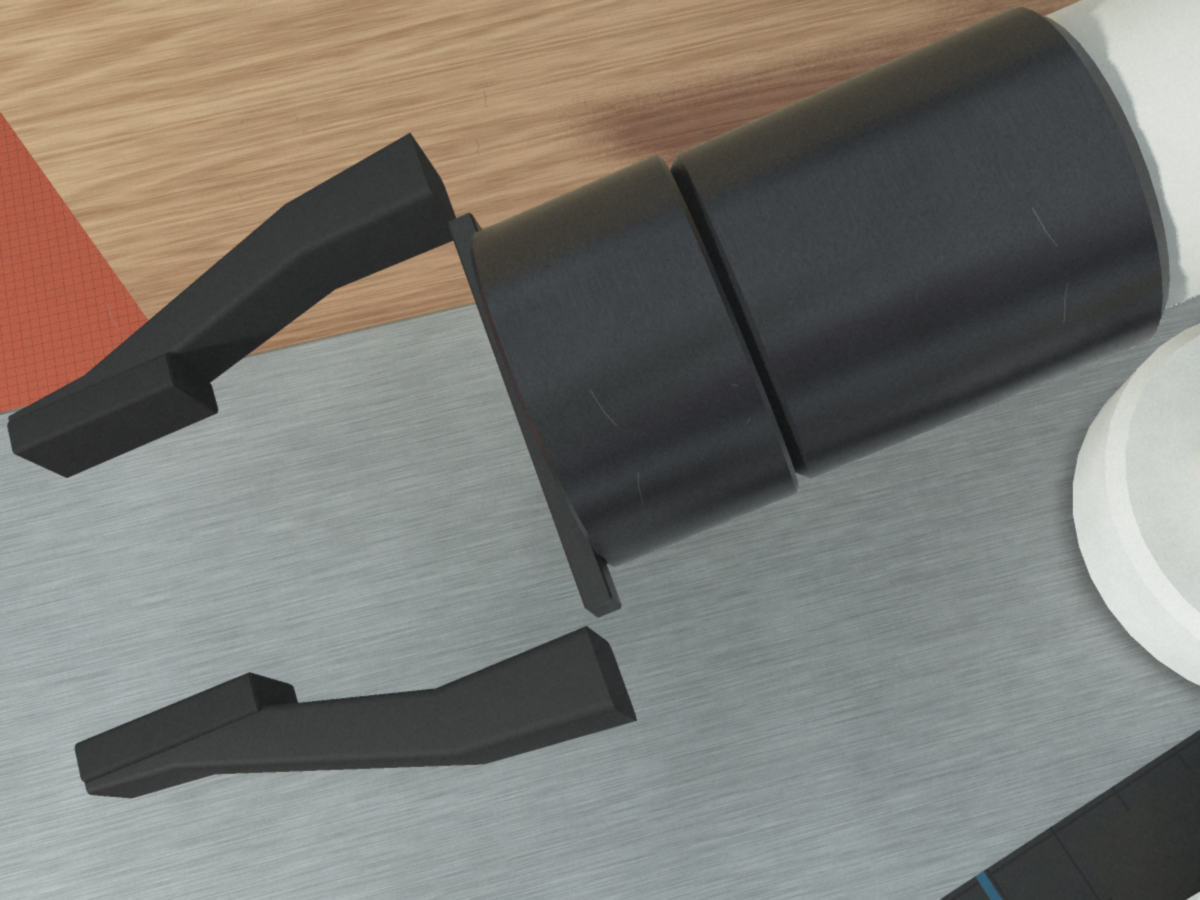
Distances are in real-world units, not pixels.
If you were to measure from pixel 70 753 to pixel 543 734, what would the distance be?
0.181 m

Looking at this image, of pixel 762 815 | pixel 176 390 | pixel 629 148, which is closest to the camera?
pixel 176 390

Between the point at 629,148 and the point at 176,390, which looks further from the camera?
the point at 629,148

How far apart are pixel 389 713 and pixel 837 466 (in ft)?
0.335

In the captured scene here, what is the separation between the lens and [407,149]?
29.8 centimetres

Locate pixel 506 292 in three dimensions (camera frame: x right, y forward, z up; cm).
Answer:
(-1.8, 25.4, 3.0)

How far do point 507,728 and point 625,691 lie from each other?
0.029 m

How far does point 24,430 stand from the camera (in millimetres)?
300

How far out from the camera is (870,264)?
0.245m

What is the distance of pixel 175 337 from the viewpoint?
0.982ft

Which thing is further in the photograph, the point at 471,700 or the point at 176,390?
the point at 176,390

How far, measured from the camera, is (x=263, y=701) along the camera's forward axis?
273 millimetres

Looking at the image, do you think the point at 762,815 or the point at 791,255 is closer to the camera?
the point at 791,255

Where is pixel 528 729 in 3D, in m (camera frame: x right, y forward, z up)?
(-0.014, 0.256, -0.053)

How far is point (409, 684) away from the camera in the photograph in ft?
1.253

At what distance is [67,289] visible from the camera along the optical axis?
1.151m

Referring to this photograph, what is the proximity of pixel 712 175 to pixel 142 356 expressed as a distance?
13.4 cm

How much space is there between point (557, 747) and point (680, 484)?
144mm

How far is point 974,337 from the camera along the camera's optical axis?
0.250 m

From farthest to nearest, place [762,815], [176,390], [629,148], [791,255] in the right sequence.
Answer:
[629,148] → [762,815] → [176,390] → [791,255]

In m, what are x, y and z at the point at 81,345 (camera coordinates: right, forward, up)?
(-0.435, 1.133, 0.088)

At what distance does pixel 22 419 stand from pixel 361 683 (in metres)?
0.125

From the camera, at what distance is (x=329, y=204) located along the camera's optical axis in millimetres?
299
